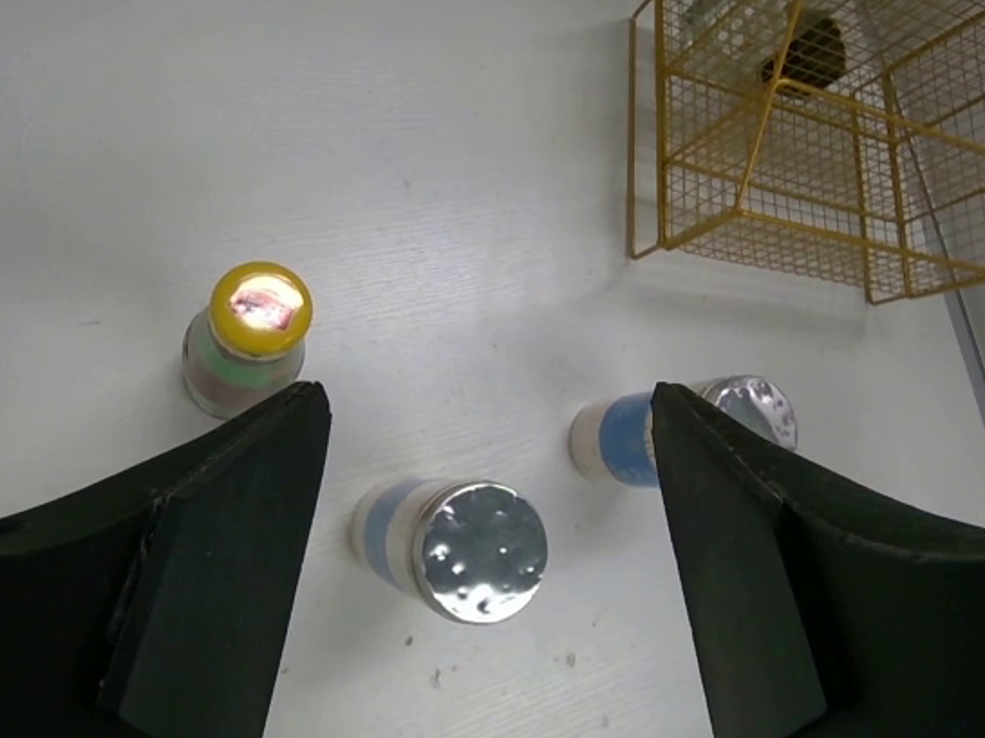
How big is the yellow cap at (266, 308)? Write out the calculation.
Real span: about 3.2 cm
Opposite edges: (210, 308), (311, 308)
Apparent span = 311 - 210 = 101 px
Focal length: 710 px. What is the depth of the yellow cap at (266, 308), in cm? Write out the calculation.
Distance = focal length * real span / apparent span = 710 * 3.2 / 101 = 22.5 cm
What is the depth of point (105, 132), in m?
0.40
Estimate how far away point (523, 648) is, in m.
0.44
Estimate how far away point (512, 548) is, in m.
0.30
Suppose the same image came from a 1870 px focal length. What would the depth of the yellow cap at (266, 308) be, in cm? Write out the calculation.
Distance = focal length * real span / apparent span = 1870 * 3.2 / 101 = 59.2 cm
